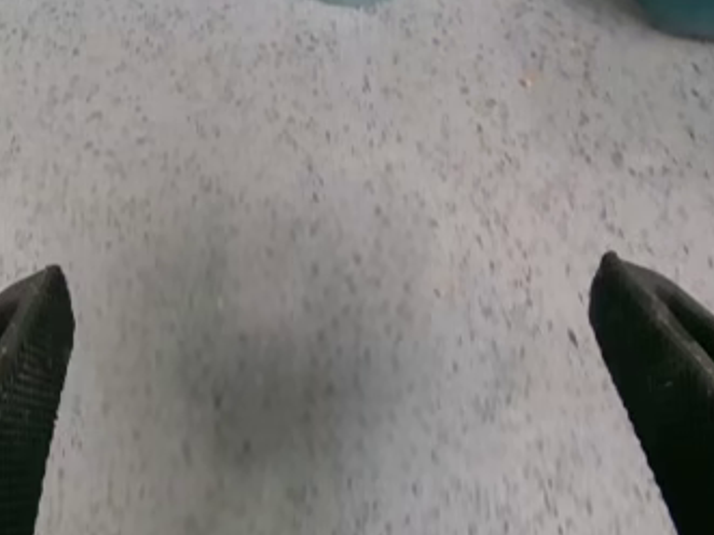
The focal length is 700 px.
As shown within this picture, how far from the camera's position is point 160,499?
0.923ft

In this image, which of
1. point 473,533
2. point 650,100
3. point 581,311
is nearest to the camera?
point 473,533

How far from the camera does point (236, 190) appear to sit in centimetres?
33.2

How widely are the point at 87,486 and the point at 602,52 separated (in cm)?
31.6

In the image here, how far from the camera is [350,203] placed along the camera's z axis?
13.00 inches

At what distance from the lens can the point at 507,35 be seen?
14.31 inches

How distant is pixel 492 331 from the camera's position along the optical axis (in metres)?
0.310

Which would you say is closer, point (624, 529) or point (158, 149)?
point (624, 529)

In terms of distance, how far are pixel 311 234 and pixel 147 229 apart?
0.078 m

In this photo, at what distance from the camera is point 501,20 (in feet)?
1.203

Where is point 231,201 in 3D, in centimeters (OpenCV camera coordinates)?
(-6.0, -3.1, 33.0)

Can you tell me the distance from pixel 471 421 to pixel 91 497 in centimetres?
16.4

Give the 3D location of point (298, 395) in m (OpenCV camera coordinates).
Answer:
(-0.026, 0.056, 0.298)

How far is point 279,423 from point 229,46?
0.195 m

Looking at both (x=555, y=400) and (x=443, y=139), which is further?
(x=443, y=139)

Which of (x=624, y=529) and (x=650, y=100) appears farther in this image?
(x=650, y=100)

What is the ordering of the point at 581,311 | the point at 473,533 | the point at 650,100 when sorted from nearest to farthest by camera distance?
the point at 473,533 < the point at 581,311 < the point at 650,100

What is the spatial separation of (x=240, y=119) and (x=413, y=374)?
0.151 meters

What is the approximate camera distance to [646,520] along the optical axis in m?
0.284

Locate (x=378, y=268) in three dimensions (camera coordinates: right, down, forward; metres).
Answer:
(0.009, 0.001, 0.319)

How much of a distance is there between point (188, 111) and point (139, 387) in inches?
5.53

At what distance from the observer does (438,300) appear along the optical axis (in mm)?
315

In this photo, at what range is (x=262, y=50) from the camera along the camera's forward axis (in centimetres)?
36.0
